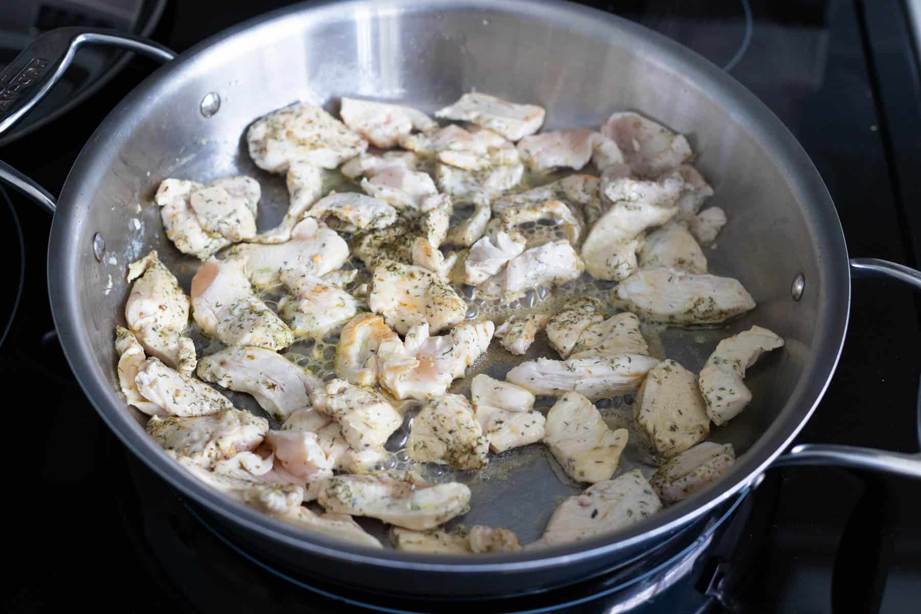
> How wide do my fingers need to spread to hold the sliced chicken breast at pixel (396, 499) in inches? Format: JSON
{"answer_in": 0.8}
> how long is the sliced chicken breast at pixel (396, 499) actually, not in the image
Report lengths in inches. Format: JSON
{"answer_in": 2.1}
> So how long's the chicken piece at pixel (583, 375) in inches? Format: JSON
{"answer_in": 2.4}
